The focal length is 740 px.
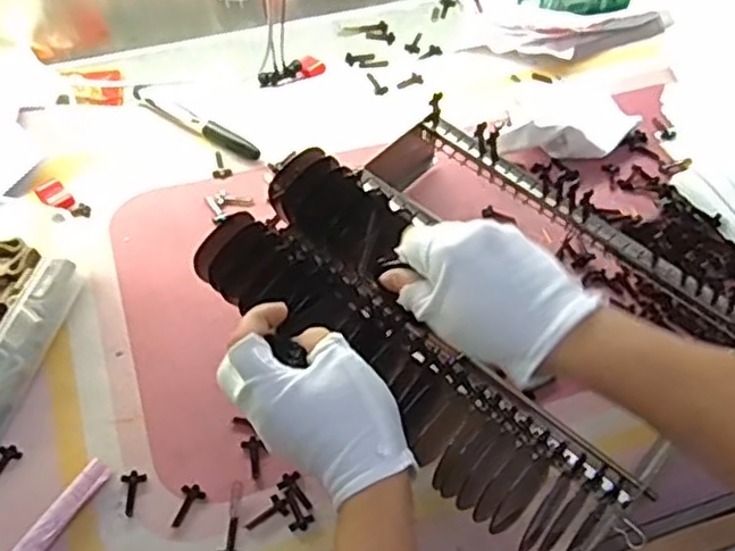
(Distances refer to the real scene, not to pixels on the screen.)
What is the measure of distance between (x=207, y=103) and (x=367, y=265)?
30.5 cm

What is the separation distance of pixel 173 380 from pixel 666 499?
0.357 m

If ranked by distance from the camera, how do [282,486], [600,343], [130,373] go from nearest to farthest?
[600,343], [282,486], [130,373]

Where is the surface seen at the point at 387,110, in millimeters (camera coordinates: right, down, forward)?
(21, -154, 712)

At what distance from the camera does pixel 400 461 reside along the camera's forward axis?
38.7 centimetres

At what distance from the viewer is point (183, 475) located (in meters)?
0.491

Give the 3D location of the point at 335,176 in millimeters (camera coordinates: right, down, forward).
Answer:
(-21, -66, 514)

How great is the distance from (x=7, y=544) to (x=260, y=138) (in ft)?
1.274

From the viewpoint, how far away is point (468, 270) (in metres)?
0.410

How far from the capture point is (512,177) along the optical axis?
23.11 inches

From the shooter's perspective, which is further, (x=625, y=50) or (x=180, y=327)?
(x=625, y=50)

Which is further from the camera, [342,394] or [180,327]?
[180,327]

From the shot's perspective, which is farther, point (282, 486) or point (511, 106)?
point (511, 106)

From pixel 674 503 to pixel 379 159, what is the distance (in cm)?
35.4

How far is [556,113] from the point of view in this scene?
2.376 feet

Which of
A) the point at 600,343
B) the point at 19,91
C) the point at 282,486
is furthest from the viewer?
the point at 19,91

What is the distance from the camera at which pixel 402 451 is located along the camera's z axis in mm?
396

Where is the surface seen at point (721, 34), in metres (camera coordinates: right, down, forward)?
(0.364, -0.245, 0.763)

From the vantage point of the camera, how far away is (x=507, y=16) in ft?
2.555

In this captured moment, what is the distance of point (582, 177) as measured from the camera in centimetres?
67.7

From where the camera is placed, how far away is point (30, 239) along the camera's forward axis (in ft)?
1.960

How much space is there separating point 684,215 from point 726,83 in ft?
0.568

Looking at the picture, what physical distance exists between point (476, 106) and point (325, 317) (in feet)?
1.111
